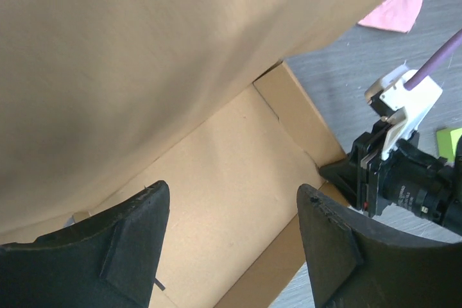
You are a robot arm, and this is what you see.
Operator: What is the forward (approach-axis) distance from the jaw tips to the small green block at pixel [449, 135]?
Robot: 0.215 meters
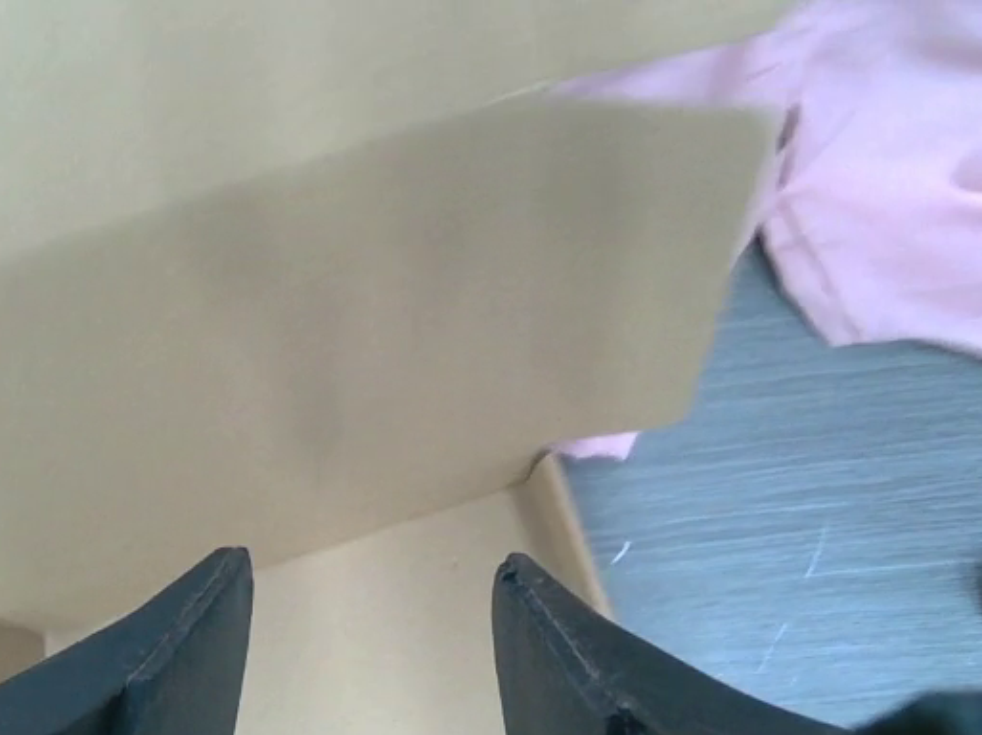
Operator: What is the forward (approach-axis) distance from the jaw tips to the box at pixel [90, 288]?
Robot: 0.080 meters
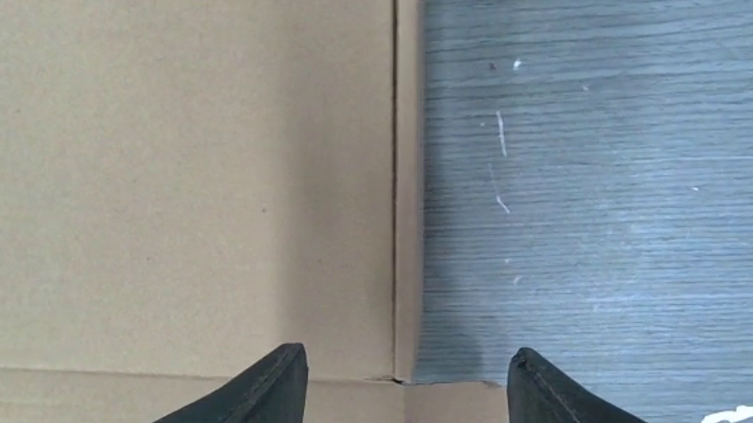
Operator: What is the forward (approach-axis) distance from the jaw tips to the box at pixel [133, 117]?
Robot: 0.066 meters
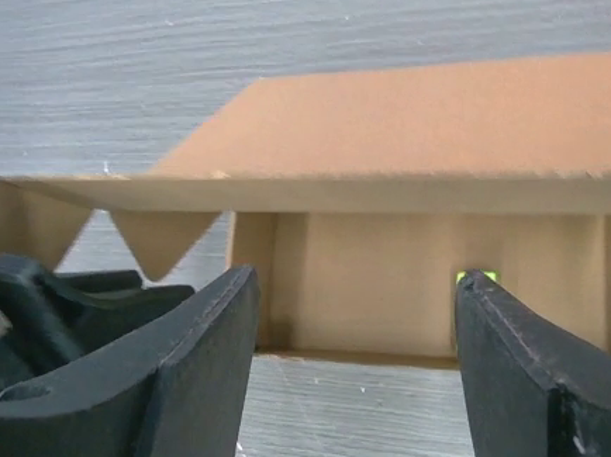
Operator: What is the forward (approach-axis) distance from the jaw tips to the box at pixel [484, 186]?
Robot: 0.052 meters
